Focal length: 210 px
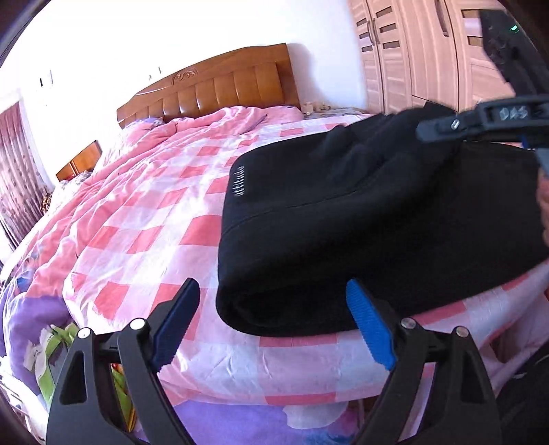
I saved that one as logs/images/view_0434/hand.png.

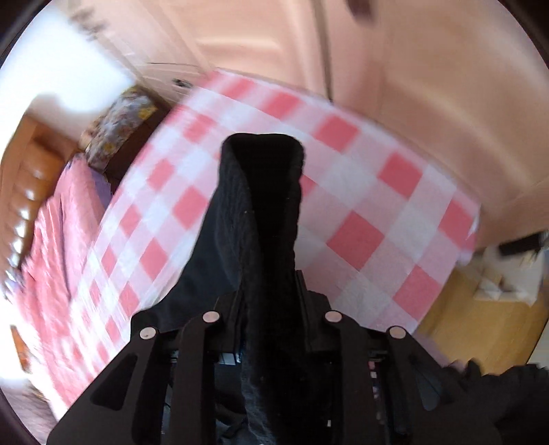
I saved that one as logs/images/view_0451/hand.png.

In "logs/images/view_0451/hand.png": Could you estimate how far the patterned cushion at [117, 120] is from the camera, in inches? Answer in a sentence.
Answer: Along the camera's viewing axis, the patterned cushion at [117, 120] is 36.7 inches out.
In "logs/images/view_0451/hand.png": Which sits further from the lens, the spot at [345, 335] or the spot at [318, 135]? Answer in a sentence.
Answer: Of the spot at [318, 135] and the spot at [345, 335], the more distant from the viewpoint is the spot at [318, 135].
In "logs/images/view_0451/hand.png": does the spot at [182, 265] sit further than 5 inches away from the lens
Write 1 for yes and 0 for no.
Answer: 1
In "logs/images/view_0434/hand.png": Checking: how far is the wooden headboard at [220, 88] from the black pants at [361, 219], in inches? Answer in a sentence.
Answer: The distance of the wooden headboard at [220, 88] from the black pants at [361, 219] is about 68.8 inches.
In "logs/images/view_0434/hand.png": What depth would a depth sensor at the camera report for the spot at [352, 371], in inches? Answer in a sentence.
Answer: The range from the camera to the spot at [352, 371] is 4.4 inches.
